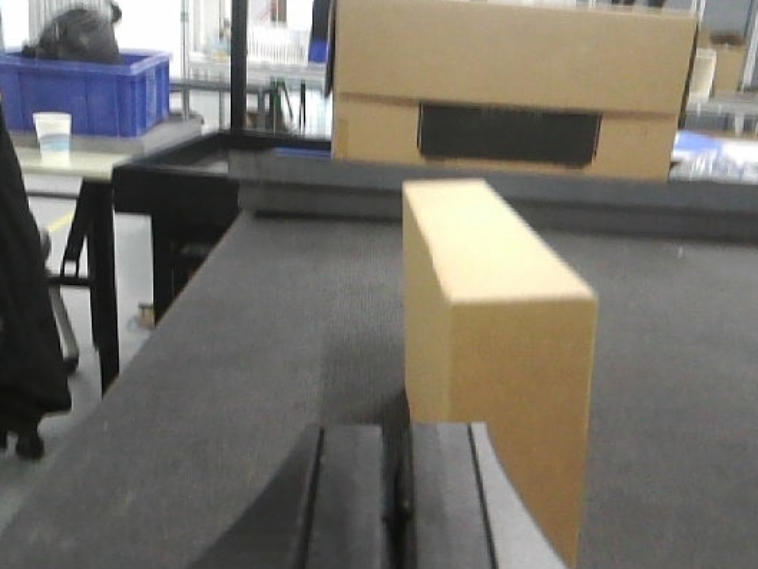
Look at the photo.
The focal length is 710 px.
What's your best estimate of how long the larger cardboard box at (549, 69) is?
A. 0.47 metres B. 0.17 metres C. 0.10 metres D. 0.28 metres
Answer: A.
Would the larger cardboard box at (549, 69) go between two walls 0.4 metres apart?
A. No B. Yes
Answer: B.
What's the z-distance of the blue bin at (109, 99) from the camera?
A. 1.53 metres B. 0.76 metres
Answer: A.
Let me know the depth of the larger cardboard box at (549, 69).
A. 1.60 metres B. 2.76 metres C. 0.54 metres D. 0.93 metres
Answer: D.
